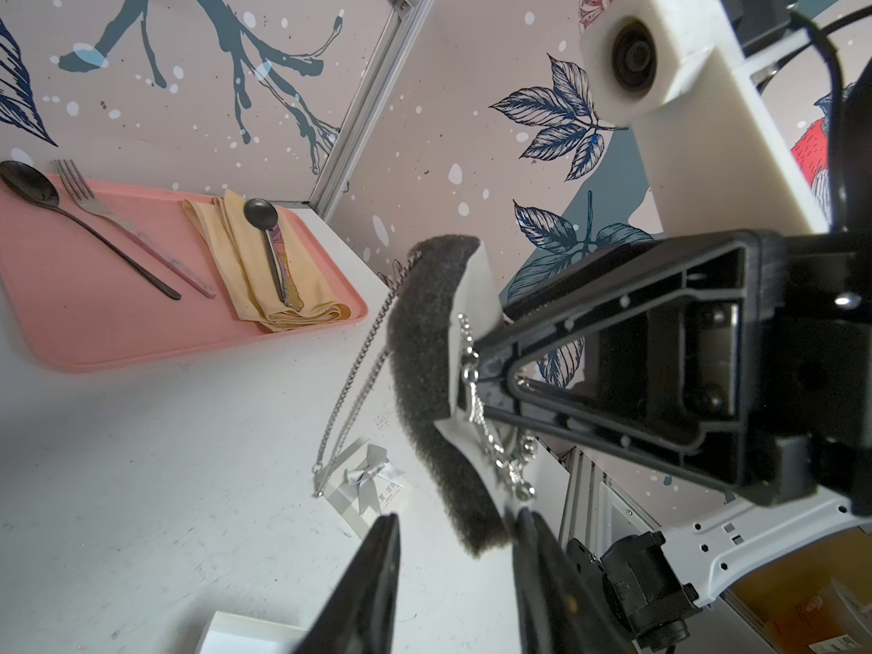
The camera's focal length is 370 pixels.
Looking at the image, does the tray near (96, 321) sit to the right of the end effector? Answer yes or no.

No

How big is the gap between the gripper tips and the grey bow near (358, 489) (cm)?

31.7

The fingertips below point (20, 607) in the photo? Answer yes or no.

No

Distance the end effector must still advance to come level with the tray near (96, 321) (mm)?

252

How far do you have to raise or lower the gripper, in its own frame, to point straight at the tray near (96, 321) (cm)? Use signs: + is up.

-7.3

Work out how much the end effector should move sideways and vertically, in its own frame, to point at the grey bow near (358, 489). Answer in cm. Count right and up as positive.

-10.0, -22.5

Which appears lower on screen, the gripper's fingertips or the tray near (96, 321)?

The gripper's fingertips

